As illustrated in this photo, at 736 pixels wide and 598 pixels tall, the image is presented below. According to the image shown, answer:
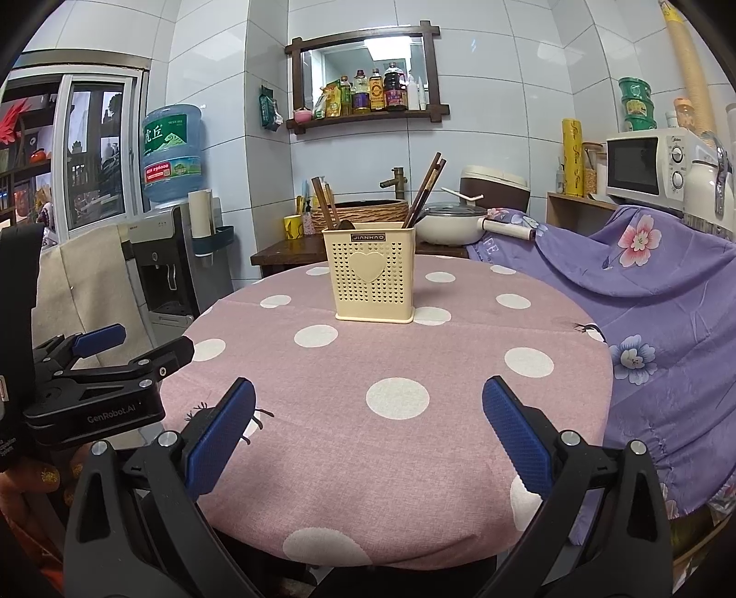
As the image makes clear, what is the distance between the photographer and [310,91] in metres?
1.163

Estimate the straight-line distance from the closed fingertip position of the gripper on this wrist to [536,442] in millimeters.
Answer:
81

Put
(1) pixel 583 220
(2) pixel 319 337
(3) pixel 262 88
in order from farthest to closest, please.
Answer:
(1) pixel 583 220
(3) pixel 262 88
(2) pixel 319 337

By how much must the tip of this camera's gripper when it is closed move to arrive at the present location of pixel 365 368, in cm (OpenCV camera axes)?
(-0.3, 5.6, 22.8)

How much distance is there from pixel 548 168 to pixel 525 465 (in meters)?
1.485

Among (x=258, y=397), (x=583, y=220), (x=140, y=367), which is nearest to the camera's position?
(x=140, y=367)

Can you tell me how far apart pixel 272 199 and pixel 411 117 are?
0.748 m

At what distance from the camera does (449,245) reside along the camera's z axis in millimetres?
921

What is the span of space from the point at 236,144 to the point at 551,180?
4.749 ft

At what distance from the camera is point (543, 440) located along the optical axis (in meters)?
0.064

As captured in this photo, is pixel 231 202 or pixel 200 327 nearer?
pixel 200 327

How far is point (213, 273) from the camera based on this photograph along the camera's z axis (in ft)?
3.352

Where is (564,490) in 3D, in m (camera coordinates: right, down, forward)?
(0.047, 0.047, 0.043)

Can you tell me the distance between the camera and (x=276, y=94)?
1.055m

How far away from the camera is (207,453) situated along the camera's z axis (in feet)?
0.215

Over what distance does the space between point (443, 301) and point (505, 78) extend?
1.259 meters

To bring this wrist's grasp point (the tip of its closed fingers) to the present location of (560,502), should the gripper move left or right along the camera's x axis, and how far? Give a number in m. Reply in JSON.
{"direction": "right", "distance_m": 0.044}

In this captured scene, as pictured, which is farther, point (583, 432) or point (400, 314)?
point (400, 314)

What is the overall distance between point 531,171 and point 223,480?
1.520 metres

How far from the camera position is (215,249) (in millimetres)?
913

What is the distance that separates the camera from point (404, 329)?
442 mm

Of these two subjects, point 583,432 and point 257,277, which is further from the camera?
point 257,277

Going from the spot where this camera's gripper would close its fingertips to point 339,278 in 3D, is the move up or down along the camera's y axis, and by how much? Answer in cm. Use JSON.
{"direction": "up", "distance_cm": 6.6}

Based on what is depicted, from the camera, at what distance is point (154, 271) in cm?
91.3

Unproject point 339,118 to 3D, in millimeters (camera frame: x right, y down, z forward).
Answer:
(-128, -813, 1102)

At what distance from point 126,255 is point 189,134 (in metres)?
0.555

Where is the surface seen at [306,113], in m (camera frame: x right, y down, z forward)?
(-0.287, -0.864, 1.109)
